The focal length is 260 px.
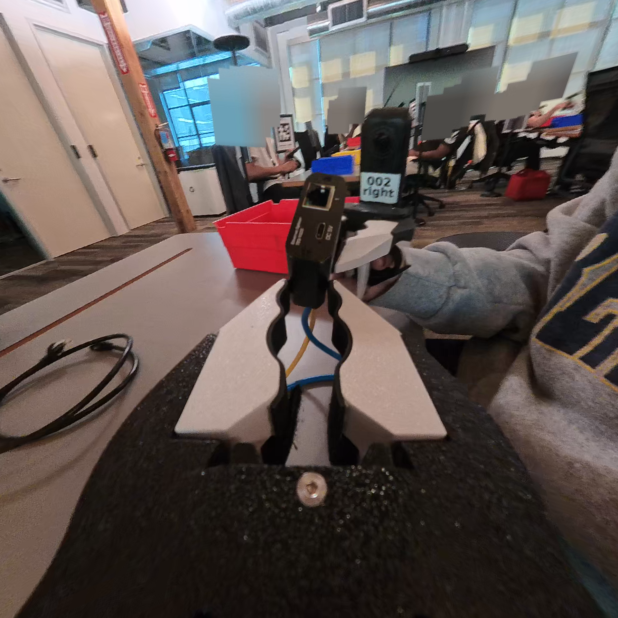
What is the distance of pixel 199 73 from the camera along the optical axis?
439.7cm

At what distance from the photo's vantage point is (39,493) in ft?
0.68

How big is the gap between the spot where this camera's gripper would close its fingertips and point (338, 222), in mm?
46

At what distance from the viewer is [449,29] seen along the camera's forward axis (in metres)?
4.54

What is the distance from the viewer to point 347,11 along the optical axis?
180.52 inches

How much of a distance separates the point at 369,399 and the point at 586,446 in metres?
0.19

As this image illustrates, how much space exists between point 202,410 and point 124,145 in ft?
18.42

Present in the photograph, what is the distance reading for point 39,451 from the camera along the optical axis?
0.783 ft

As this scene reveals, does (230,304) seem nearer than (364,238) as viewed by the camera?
No

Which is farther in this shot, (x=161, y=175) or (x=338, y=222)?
(x=161, y=175)

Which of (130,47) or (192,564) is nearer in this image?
(192,564)

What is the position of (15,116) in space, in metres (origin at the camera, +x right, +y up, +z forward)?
(-3.291, 2.161, 2.909)

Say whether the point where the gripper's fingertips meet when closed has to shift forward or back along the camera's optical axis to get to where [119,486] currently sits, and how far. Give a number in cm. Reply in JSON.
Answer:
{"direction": "back", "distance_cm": 9.9}

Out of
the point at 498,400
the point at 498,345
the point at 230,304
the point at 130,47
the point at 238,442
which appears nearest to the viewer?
the point at 238,442

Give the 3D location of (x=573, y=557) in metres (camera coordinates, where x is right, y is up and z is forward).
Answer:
(0.152, -0.143, 0.149)

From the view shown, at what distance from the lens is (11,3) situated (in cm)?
279.2

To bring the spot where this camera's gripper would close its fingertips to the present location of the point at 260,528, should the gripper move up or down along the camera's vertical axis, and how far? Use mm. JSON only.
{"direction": "down", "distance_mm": 53}

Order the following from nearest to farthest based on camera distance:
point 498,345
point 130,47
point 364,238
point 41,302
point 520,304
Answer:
point 364,238
point 520,304
point 498,345
point 41,302
point 130,47

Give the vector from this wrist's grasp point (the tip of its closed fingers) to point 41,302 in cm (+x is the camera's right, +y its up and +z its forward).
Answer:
(-54.5, -0.2, 37.5)

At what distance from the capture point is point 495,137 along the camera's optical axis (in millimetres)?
3362

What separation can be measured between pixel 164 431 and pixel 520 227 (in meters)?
3.21

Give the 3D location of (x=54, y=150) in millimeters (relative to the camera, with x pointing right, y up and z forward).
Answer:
(-3202, 1996, 3259)

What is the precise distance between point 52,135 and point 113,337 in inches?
183.67

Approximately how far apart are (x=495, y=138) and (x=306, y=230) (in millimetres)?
4599

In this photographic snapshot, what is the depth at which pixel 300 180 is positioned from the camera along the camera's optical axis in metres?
1.76

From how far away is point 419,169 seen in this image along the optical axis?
9.248ft

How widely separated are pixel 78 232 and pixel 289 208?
4343mm
